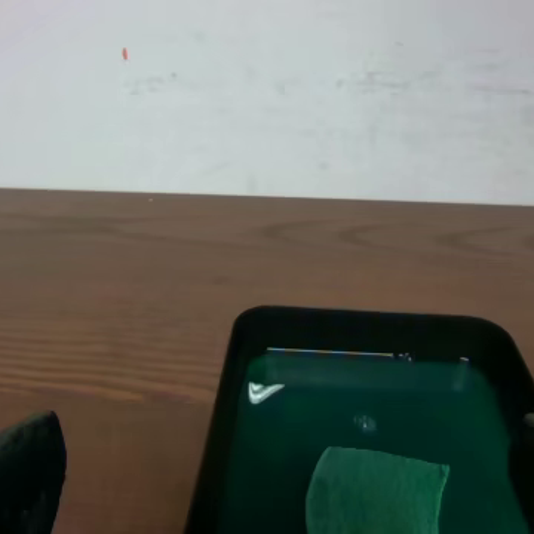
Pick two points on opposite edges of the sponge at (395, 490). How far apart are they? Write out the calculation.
True size ≈ 6.7 cm
Edges: (307, 490), (444, 490)
Apparent size = 444 − 307 = 137 px
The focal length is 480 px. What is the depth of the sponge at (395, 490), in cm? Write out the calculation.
Distance from the camera = focal length × true size ÷ apparent size = 480 × 6.7 ÷ 137 = 23.5 cm
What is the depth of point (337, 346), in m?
0.35
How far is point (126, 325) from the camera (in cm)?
38.4
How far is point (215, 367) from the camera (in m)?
0.35
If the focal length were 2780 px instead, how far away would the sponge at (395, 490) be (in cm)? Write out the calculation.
Distance from the camera = focal length × true size ÷ apparent size = 2780 × 6.7 ÷ 137 = 136.0 cm
